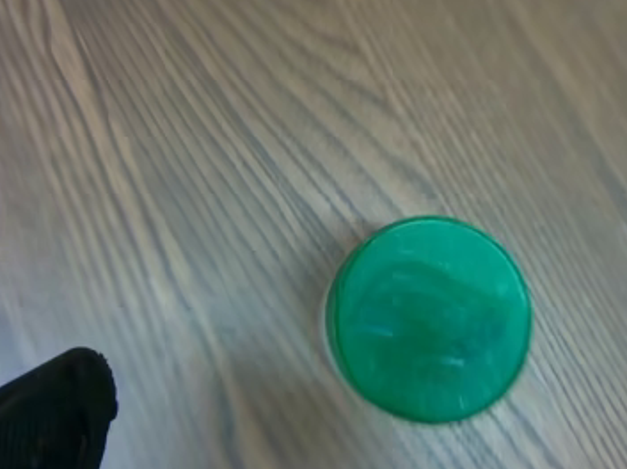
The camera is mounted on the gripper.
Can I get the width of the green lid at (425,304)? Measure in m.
It's about 0.063 meters across.
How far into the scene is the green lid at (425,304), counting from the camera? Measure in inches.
About 7.1 inches.
